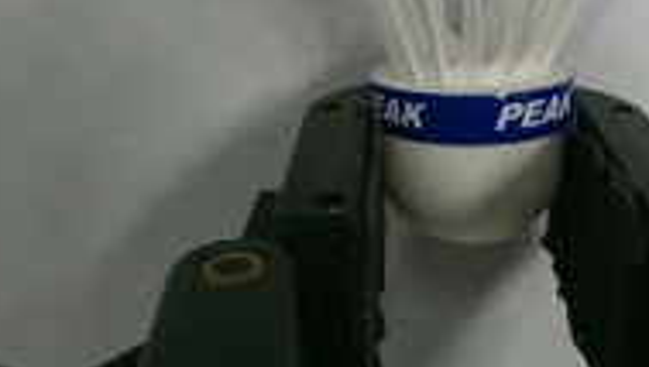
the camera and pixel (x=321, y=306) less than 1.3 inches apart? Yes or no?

No.

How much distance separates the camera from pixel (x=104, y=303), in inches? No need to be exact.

4 inches.

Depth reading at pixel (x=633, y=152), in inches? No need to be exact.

3 inches.

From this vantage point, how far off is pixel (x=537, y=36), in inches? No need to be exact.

3 inches.

